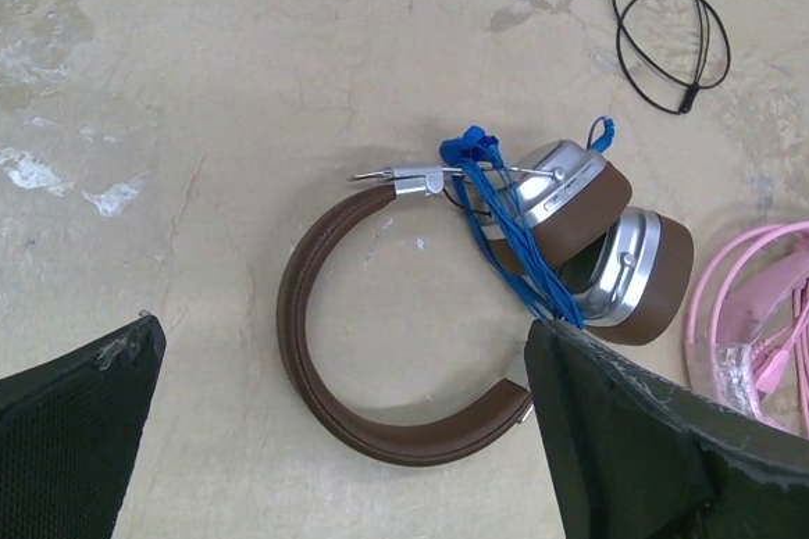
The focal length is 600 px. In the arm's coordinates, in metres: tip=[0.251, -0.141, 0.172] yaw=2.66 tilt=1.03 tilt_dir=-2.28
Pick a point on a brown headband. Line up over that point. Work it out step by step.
Brown headband: pixel (438, 442)
Going straight down, the gripper lands at: (255, 328)
Error right in the picture ~ 0.092 m
Error up in the picture ~ -0.057 m
Picture right, in the arm's axes = (cos(yaw), sin(yaw)) = (cos(2.66), sin(2.66)) = (-0.886, 0.463)
Picture up, in the arm's axes = (-sin(yaw), cos(yaw)) = (-0.463, -0.886)
Move = error right * picture right + error up * picture up = 0.092 * (-0.886, 0.463) + (-0.057) * (-0.463, -0.886) = (-0.055, 0.093) m
Target = tip + move = (0.251, -0.141) + (-0.055, 0.093) = (0.196, -0.048) m
Length of the move = sqrt((-0.055)**2 + 0.093**2) = 0.108 m
Already lined up (within 0.02 m)? 0.108 >= 0.02, so no
